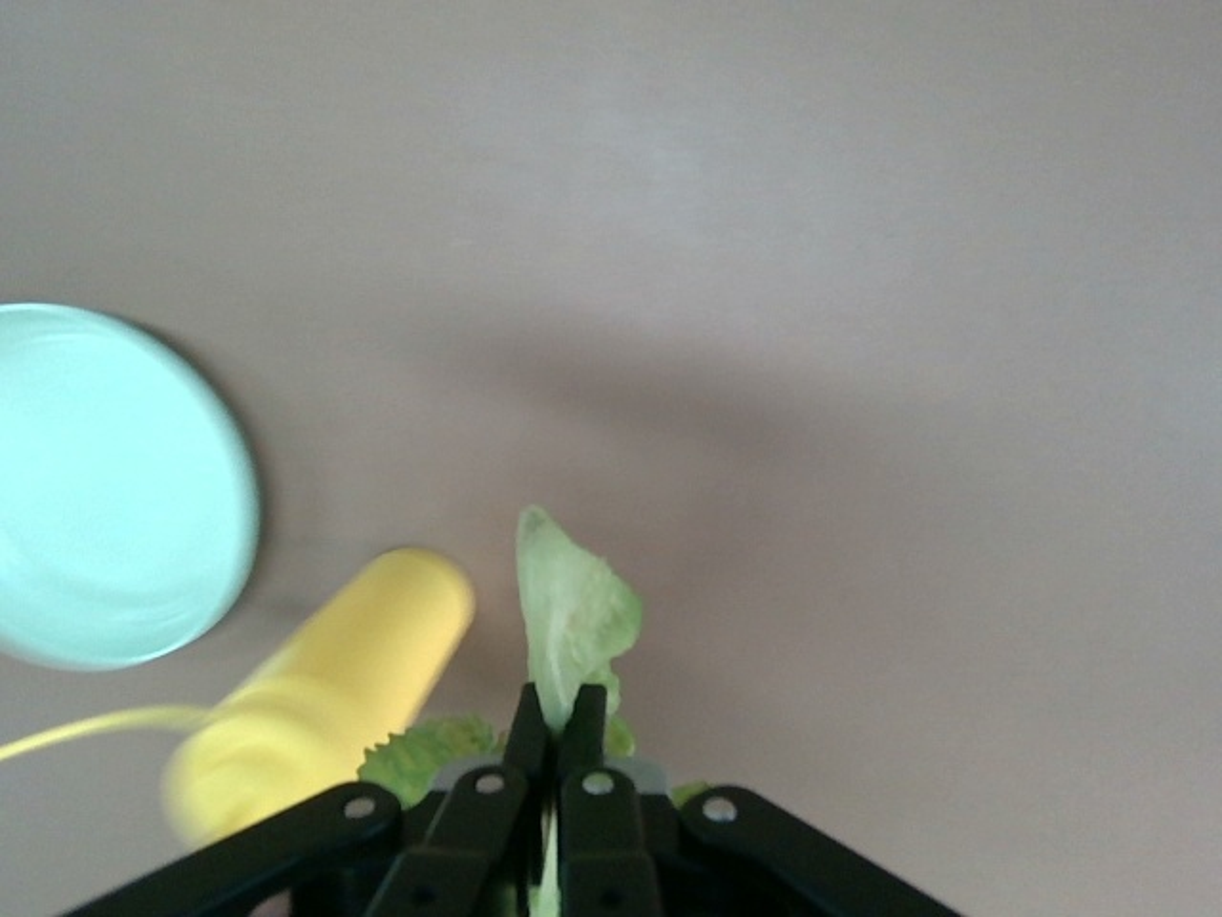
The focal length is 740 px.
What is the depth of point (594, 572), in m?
0.175
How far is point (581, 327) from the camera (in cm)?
37.1
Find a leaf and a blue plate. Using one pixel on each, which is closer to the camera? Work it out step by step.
Leaf: pixel (579, 610), depth: about 16.7 cm
Blue plate: pixel (128, 491), depth: about 40.7 cm
Comparison: 16.7 < 40.7
Answer: leaf
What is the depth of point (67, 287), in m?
0.385
